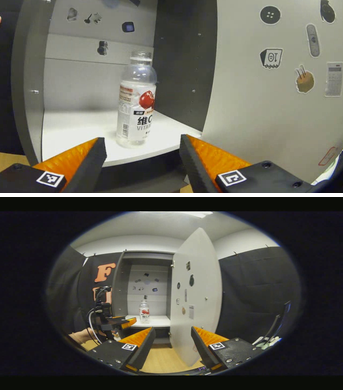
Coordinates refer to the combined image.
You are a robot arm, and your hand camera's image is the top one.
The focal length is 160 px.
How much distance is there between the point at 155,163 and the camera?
1.626 feet

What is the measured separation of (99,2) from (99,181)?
0.59m

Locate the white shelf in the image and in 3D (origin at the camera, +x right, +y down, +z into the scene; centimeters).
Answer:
[73,132], at (-19.6, 9.4, 28.0)

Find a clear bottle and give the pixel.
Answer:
[136,100]

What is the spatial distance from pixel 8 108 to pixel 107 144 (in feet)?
1.50

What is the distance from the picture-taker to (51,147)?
0.20 m

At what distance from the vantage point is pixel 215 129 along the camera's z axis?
1.103 feet

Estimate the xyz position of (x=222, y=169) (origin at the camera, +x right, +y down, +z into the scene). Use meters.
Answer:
(0.038, 0.060, 0.100)

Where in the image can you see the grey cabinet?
[37, 49]

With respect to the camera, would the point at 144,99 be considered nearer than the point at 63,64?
Yes

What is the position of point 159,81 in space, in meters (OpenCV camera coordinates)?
(-0.038, -0.051, 0.493)

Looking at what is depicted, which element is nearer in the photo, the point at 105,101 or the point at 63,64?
the point at 63,64

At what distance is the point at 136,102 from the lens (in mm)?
238

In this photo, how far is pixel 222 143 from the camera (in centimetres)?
32.1

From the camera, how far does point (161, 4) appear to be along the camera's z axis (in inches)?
18.18

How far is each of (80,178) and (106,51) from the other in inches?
16.10

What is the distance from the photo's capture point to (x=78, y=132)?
0.29 metres

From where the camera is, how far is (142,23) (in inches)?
18.06

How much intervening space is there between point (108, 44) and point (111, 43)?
11 mm

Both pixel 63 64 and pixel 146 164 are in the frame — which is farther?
pixel 146 164
